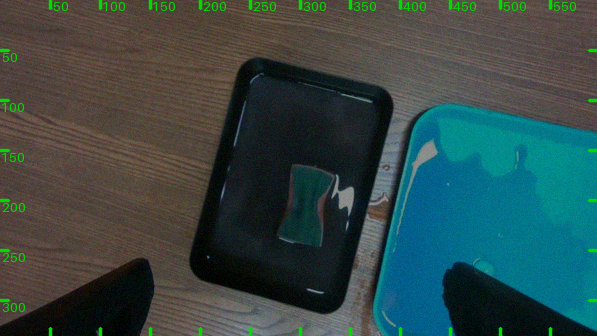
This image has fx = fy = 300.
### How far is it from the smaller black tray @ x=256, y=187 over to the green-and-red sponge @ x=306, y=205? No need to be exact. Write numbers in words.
Seven centimetres.

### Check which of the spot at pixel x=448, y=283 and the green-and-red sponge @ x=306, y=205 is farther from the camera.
The green-and-red sponge @ x=306, y=205.

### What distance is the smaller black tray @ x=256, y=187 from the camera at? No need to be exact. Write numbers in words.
Thirty-nine centimetres.

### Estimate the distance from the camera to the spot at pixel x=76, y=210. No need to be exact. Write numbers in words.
Forty centimetres.

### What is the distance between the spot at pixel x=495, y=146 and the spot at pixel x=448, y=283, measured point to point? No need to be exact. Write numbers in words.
Thirty-five centimetres.

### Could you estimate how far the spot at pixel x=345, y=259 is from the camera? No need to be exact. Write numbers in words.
Thirty-eight centimetres.

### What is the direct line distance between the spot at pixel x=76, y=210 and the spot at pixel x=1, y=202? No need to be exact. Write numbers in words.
Ten centimetres.

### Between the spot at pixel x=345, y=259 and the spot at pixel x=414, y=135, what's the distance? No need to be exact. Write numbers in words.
Eighteen centimetres.

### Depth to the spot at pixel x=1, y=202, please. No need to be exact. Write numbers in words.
Forty-one centimetres.

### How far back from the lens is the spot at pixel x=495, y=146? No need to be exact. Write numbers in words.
Thirty-eight centimetres.

